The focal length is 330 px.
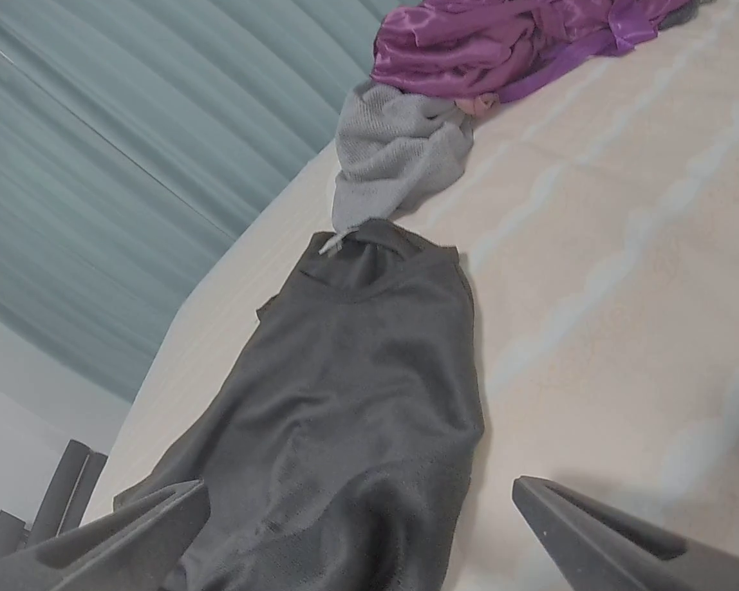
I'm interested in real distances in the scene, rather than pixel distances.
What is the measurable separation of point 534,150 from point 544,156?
0.015m

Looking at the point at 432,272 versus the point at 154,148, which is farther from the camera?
the point at 154,148

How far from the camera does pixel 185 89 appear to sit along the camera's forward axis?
3.926ft

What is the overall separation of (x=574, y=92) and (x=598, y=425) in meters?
0.274

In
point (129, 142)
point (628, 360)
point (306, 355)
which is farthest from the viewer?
point (129, 142)

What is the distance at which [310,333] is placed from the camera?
0.751 ft

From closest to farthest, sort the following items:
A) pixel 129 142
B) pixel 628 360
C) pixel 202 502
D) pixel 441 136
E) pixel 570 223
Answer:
pixel 202 502 < pixel 628 360 < pixel 570 223 < pixel 441 136 < pixel 129 142

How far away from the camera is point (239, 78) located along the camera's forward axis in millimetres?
1222

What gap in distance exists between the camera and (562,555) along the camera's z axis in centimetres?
6.0

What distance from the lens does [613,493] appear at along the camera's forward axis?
81 millimetres

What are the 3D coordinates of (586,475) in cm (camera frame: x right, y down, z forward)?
(7.4, 5.8, 9.1)

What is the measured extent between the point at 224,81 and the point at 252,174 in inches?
17.00

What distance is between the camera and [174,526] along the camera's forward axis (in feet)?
0.212

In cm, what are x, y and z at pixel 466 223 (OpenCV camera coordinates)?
(6.8, -5.1, 23.0)

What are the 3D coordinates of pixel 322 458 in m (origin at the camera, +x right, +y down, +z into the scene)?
(-0.025, 0.087, 0.165)

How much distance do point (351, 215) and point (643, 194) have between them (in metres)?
0.257

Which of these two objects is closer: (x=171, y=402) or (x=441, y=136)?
(x=441, y=136)

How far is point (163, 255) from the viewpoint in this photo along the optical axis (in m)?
1.578

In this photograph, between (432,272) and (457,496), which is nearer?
(457,496)

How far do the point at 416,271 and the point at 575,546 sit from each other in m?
0.161

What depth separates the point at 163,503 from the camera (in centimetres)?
6.6

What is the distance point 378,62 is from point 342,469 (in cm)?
36.2

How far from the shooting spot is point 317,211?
1.842 feet
